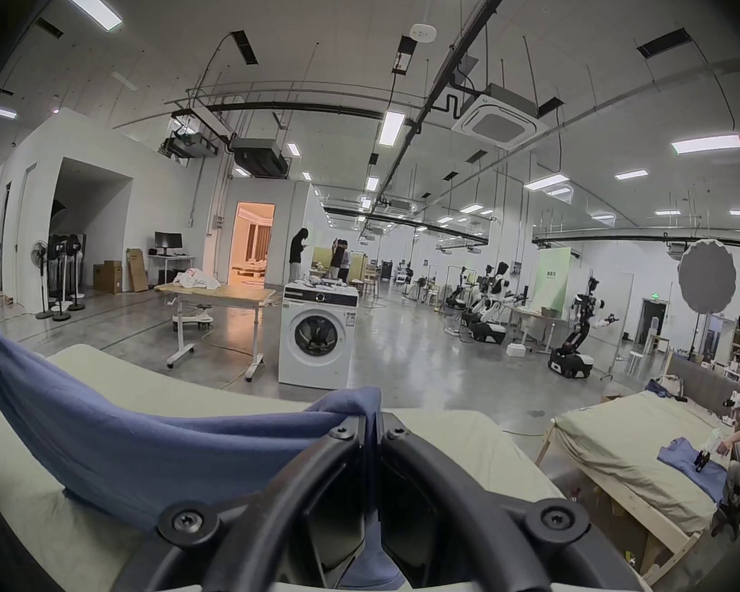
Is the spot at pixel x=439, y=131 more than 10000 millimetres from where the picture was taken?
Nope

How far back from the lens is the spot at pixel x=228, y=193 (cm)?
623.3 centimetres

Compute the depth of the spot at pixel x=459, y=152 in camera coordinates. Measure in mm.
7186 millimetres

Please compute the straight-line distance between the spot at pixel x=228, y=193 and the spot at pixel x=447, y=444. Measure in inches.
305.1 inches

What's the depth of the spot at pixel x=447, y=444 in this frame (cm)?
72.7 centimetres

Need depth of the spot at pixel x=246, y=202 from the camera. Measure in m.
6.361 metres

